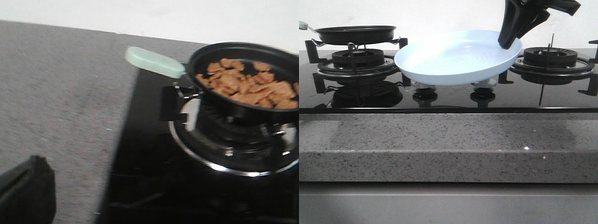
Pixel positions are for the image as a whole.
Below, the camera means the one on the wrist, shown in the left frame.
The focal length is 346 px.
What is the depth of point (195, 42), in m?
0.681
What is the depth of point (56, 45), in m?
0.600
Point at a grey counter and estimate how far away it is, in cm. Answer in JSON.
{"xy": [30, 118], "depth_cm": 43.2}
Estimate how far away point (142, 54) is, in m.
0.350
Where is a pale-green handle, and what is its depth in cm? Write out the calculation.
Location: (155, 61)
Opposite edges: (125, 53), (184, 72)
Apparent size = √((184 - 125)² + (72 - 53)²) = 62 px
Real size ≈ 6.4 cm
Depth = focal length × real size / apparent size = 346 × 6.4 / 62 = 35.7 cm
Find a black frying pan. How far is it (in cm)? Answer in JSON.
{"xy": [259, 83], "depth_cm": 42.1}
